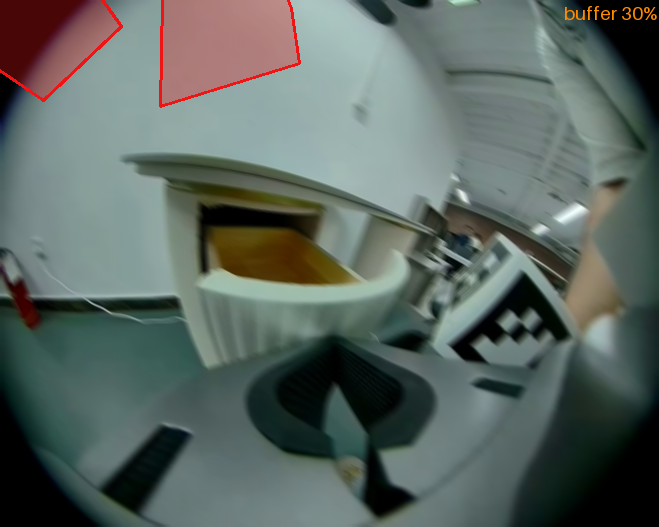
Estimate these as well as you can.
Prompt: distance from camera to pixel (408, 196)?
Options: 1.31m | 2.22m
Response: 1.31m

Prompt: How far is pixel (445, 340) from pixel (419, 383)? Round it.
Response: 0.03m

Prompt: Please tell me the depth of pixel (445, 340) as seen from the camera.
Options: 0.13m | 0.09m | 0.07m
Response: 0.07m

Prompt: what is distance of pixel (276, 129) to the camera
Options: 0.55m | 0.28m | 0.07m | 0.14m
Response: 0.55m

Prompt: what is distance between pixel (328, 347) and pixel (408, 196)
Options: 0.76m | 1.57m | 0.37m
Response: 1.57m

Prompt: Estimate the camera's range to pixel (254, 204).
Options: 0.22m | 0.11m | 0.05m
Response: 0.22m

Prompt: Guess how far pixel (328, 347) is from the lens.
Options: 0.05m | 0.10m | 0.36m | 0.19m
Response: 0.10m

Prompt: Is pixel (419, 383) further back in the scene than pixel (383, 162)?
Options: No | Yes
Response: No

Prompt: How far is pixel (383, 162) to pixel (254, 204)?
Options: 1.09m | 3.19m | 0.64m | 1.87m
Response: 1.09m

